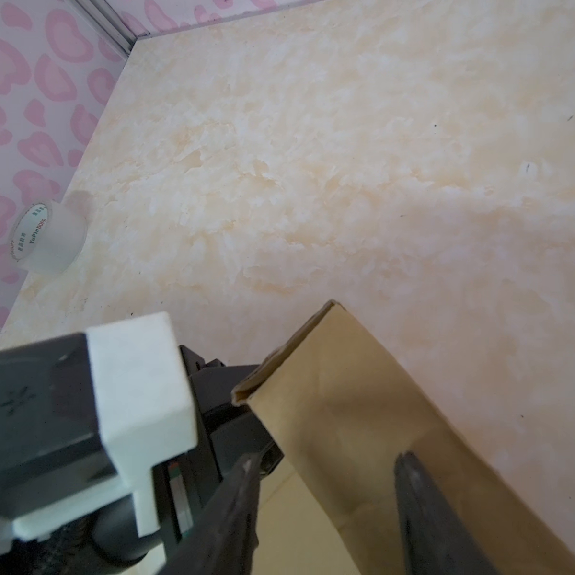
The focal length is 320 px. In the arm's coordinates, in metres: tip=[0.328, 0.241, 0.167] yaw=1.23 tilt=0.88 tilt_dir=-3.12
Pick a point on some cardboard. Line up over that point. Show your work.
Cardboard: pixel (339, 404)
Spot straight below the gripper: (339, 465)
Gap right in the picture ≈ 0.001 m
Gap up in the picture ≈ 0.017 m
Picture right, in the arm's axes = (cos(yaw), sin(yaw)) = (cos(1.23), sin(1.23)) = (0.334, 0.942)
Picture up, in the arm's axes = (-sin(yaw), cos(yaw)) = (-0.942, 0.334)
Move = gap right × picture right + gap up × picture up = 0.001 × (0.334, 0.942) + 0.017 × (-0.942, 0.334) = (-0.016, 0.007) m
Target = tip + move = (0.328, 0.241) + (-0.016, 0.007) = (0.312, 0.248) m
Length of the move = √((-0.016)² + 0.007²) = 0.017 m
Lined up before moving (within 0.02 m)? 0.017 < 0.02, so yes
